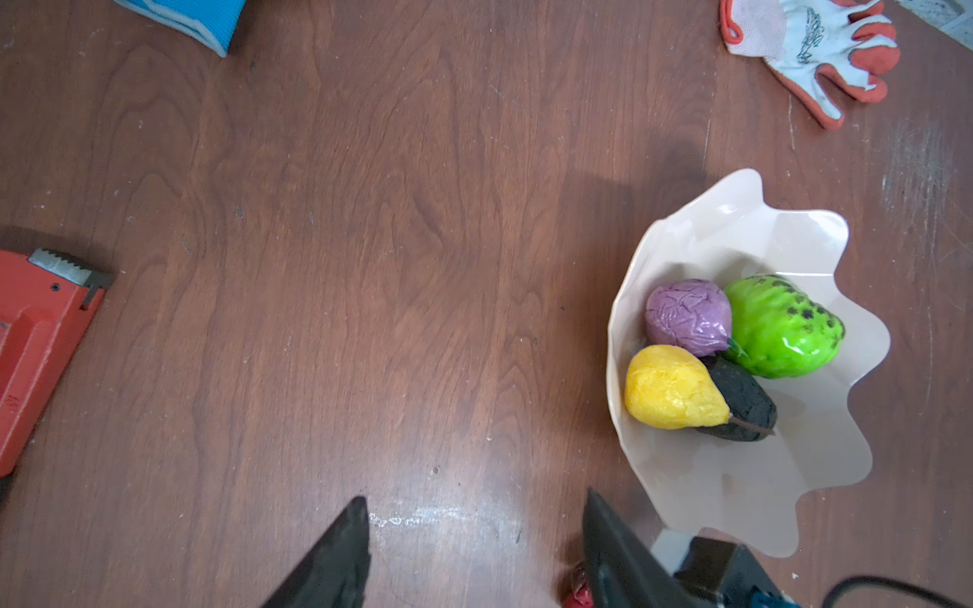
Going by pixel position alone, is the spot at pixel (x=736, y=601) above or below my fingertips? below
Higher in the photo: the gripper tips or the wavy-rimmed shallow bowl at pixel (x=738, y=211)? the wavy-rimmed shallow bowl at pixel (x=738, y=211)
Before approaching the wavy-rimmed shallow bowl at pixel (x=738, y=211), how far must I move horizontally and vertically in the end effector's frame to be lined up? 8.0 inches right and 1.3 inches up
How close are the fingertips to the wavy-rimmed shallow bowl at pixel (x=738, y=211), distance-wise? 11.6 inches
